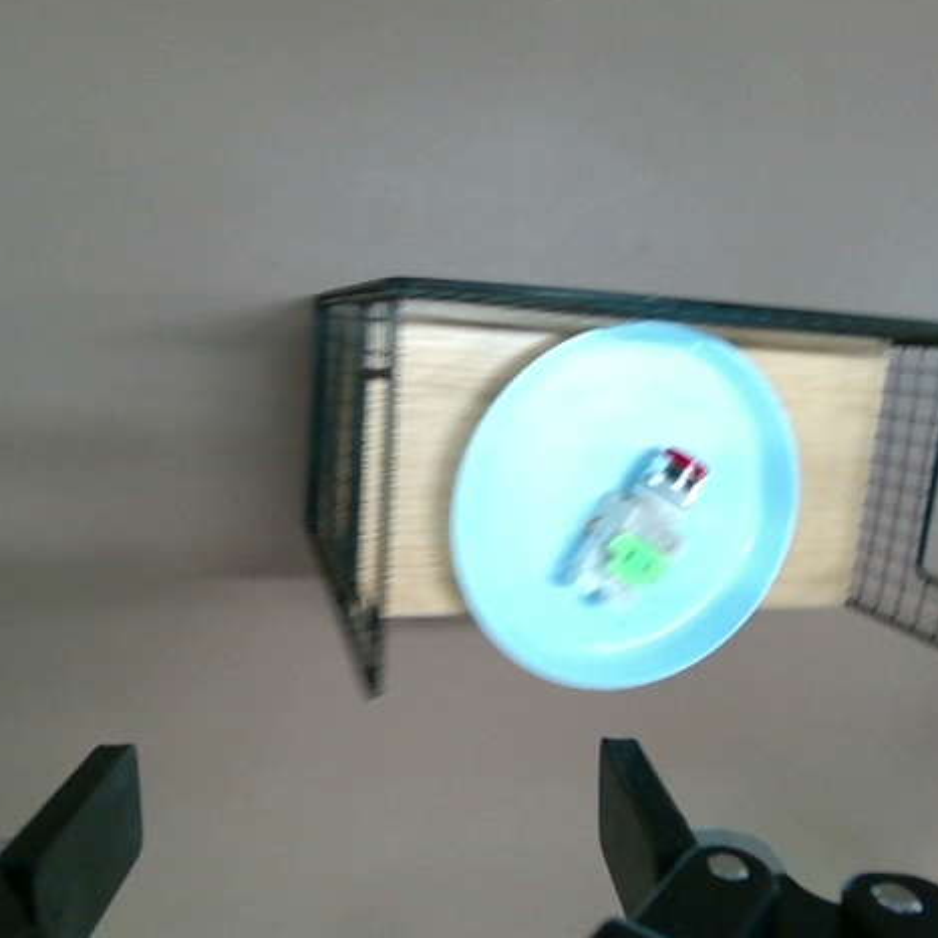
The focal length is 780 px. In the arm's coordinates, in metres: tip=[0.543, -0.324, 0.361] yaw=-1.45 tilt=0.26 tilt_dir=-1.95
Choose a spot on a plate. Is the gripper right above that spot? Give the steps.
Plate: pixel (624, 393)
Spot straight below the gripper: (280, 446)
Gap right in the image ≈ 0.161 m
Gap up in the image ≈ 0.046 m
Image right, in the arm's axes = (cos(yaw), sin(yaw)) = (cos(-1.45), sin(-1.45)) = (0.121, -0.993)
Image up, in the arm's axes = (-sin(yaw), cos(yaw)) = (0.993, 0.121)
Move = gap right × image right + gap up × image up = 0.161 × (0.121, -0.993) + 0.046 × (0.993, 0.121) = (0.065, -0.154) m
New position = tip + move = (0.543, -0.324) + (0.065, -0.154) = (0.608, -0.478) m
Distance to move = √(0.065² + (-0.154)²) = 0.167 m
Lined up (within 0.02 m)? 0.167 ≥ 0.02, so no
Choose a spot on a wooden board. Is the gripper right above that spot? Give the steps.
Wooden board: pixel (453, 363)
Spot straight below the gripper: (280, 446)
Gap right in the image ≈ 0.075 m
Gap up in the image ≈ 0.063 m
Image right, in the arm's axes = (cos(yaw), sin(yaw)) = (cos(-1.45), sin(-1.45)) = (0.121, -0.993)
Image up, in the arm's axes = (-sin(yaw), cos(yaw)) = (0.993, 0.121)
Move = gap right × image right + gap up × image up = 0.075 × (0.121, -0.993) + 0.063 × (0.993, 0.121) = (0.072, -0.067) m
New position = tip + move = (0.543, -0.324) + (0.072, -0.067) = (0.615, -0.391) m
Distance to move = √(0.072² + (-0.067)²) = 0.098 m
Lined up (within 0.02 m)? 0.098 ≥ 0.02, so no
